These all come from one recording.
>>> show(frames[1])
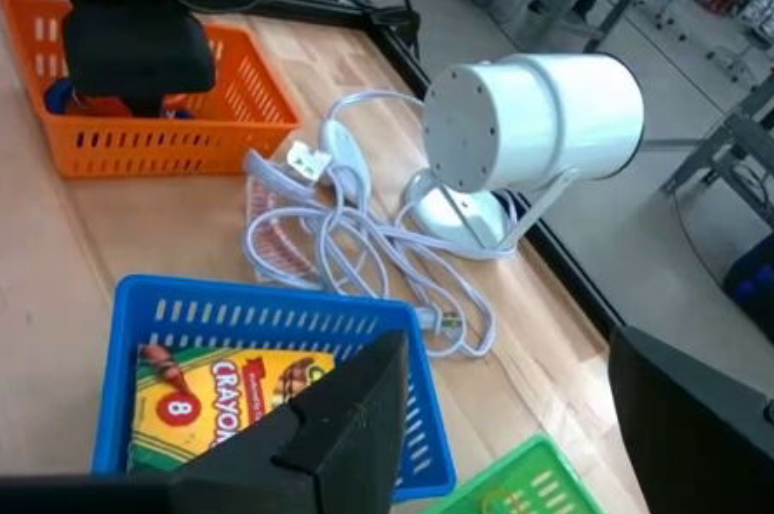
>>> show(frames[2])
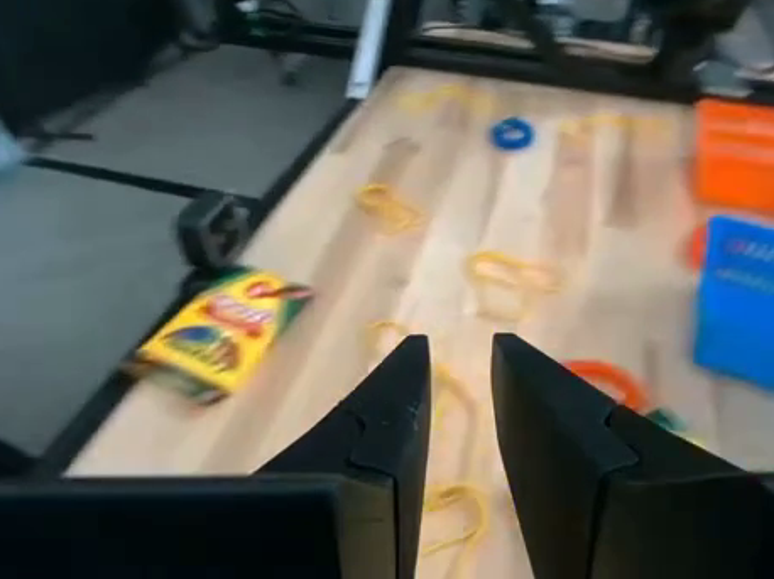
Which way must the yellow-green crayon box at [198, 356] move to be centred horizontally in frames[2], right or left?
Right.
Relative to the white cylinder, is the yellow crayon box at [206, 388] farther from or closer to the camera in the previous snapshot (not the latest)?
Closer.
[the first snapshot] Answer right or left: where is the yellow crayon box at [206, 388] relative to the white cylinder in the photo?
Left.
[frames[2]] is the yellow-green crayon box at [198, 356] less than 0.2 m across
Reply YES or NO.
YES.
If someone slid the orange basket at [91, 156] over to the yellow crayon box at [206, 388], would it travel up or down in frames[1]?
Down.
